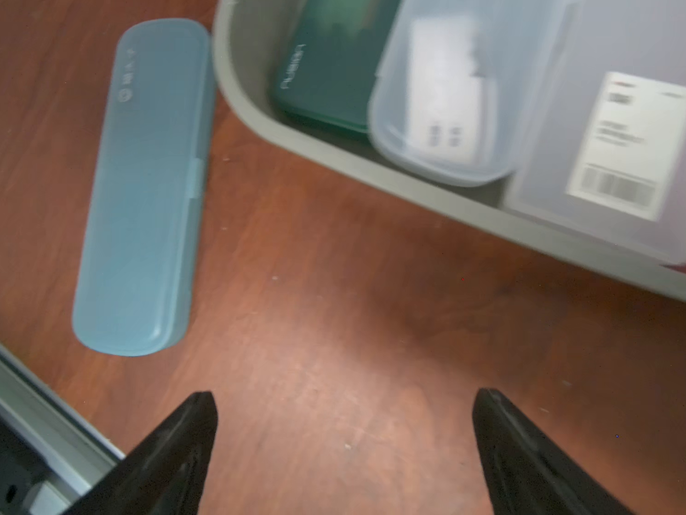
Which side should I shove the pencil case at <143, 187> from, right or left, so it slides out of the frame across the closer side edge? Right
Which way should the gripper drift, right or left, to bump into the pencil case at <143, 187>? Left
